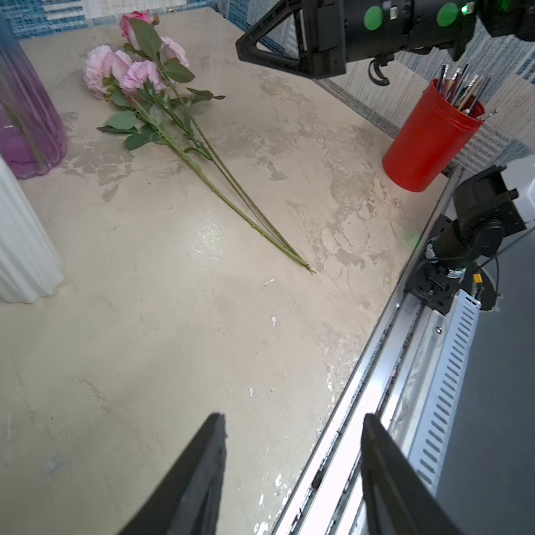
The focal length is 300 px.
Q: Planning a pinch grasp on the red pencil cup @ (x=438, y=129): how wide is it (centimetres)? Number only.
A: 10.2
